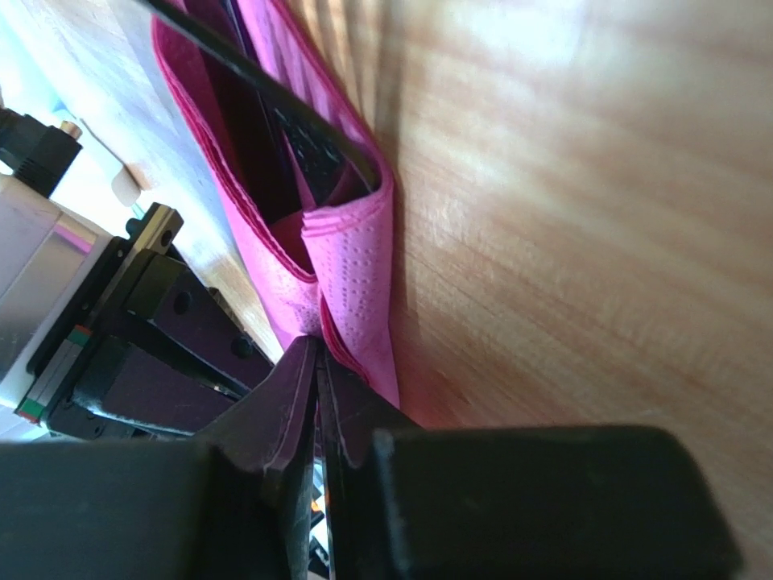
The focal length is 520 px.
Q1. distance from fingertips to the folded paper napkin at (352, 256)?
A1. Distance is 3in.

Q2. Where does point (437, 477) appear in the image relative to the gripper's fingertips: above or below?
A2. In the image, point (437, 477) is below the gripper's fingertips.

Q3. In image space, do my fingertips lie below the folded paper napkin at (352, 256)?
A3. Yes.

